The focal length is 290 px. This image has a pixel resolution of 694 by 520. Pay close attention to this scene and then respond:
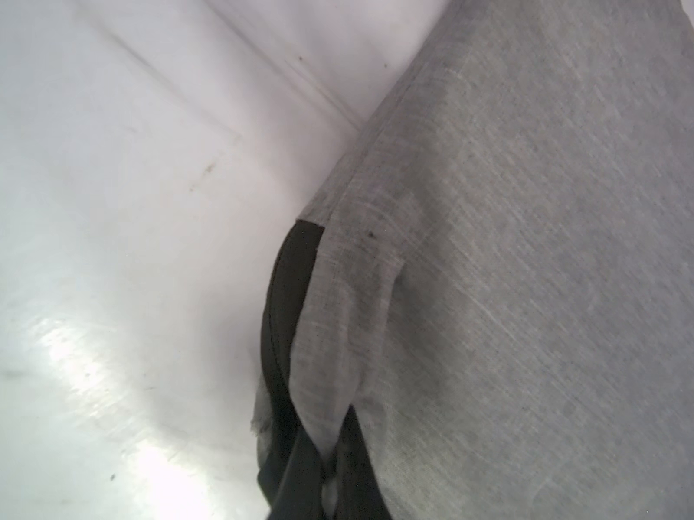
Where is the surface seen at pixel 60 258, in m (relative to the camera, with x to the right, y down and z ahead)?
(-0.093, 0.000, 0.090)

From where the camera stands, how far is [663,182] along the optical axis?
132mm

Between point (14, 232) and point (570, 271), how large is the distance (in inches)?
7.58

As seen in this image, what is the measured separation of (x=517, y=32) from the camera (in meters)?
0.116

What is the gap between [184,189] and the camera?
10.4 cm

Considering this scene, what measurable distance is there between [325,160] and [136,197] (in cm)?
7.1

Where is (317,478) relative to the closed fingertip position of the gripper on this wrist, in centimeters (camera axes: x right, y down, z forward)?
(-0.3, -0.4, -3.1)

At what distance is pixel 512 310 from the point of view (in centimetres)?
11.1

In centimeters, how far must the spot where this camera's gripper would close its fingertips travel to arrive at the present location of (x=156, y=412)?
6.5

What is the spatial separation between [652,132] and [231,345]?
0.639 ft

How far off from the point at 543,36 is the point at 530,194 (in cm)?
6.0

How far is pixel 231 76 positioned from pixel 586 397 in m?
0.184

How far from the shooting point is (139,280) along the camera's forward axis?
0.324 feet

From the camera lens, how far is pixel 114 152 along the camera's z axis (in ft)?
0.312

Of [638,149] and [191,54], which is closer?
[191,54]

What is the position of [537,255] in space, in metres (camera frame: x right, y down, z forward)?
(0.071, -0.002, 0.113)

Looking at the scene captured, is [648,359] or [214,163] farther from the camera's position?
[648,359]

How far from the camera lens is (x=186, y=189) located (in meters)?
0.104

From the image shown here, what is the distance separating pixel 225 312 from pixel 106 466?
6.1 cm

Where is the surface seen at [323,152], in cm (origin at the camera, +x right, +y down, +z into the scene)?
(-1.0, -4.3, 12.3)

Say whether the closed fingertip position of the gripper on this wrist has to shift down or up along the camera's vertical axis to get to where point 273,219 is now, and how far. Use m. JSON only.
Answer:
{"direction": "up", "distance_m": 0.065}

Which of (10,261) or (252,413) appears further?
(252,413)

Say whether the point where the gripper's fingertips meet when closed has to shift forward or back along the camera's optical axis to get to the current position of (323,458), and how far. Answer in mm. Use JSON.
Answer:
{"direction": "back", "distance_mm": 23}

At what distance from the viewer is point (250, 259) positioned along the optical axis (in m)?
0.113

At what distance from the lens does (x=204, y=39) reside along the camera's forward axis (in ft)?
0.344
